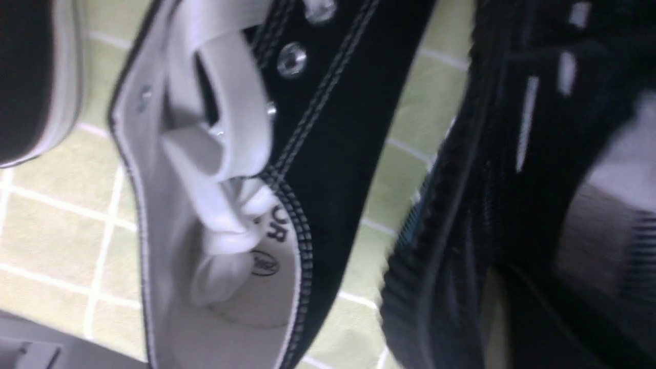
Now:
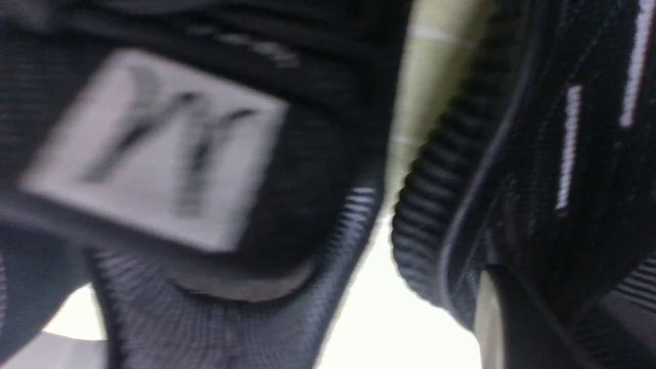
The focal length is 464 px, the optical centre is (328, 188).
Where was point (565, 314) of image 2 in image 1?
on the gripper
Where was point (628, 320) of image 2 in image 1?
on the gripper
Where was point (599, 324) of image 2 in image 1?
on the gripper
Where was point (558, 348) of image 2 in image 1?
on the gripper
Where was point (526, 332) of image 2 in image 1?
on the gripper
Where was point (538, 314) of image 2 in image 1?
on the gripper
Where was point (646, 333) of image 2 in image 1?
on the gripper
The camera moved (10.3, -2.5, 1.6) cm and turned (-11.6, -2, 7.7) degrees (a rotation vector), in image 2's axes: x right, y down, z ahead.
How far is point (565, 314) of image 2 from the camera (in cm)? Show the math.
Same point in image 1: it moves with the camera, so can't triangulate
Depth ≈ 9.9 cm
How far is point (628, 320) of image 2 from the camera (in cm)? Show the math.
Same point in image 1: it moves with the camera, so can't triangulate
Depth ≈ 8.5 cm
